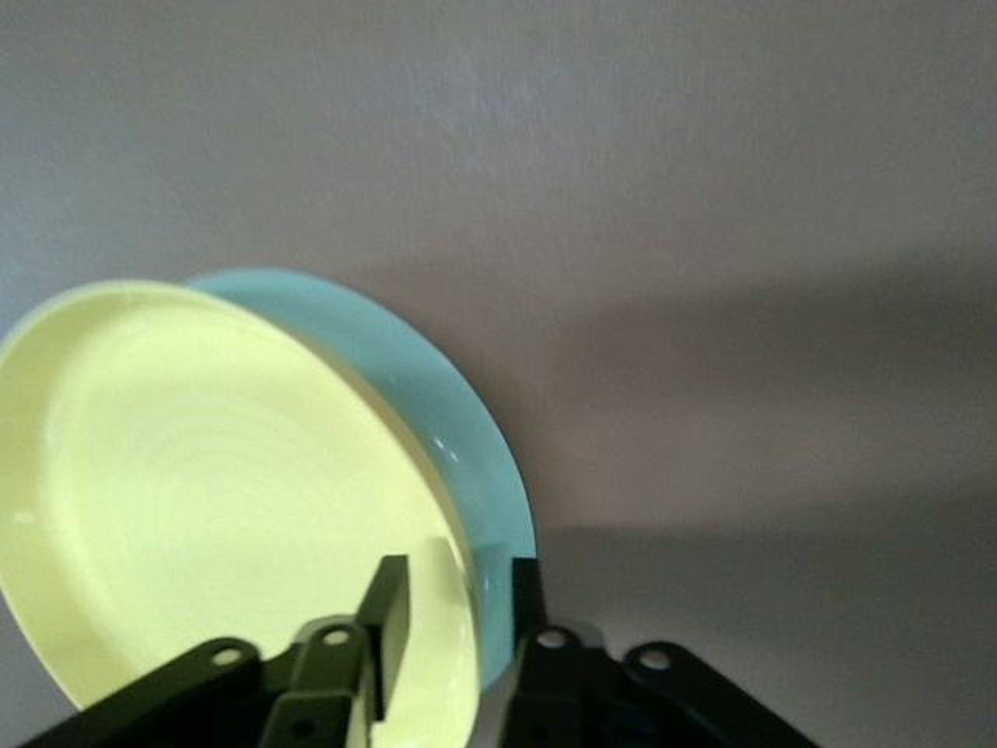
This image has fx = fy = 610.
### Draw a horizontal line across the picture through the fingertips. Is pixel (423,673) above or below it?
below

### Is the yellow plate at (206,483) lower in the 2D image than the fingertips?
no

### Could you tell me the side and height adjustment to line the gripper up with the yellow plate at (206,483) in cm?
left: 9.0 cm; up: 1.8 cm

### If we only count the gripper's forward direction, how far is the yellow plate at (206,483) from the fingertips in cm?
4.5 cm

